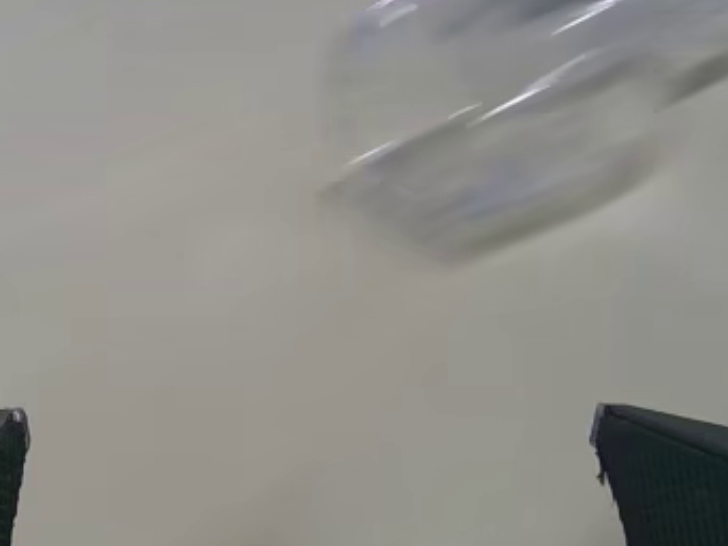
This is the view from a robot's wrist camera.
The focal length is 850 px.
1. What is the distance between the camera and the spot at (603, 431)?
10.4 cm
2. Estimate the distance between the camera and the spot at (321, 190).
24.6 cm
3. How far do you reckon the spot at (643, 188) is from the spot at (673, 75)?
7.0 cm
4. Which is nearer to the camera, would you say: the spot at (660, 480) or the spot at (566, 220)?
the spot at (660, 480)
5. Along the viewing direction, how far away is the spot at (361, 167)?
25.4 cm
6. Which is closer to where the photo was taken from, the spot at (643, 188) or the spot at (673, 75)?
the spot at (643, 188)
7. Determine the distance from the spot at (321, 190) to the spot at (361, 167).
1.6 cm
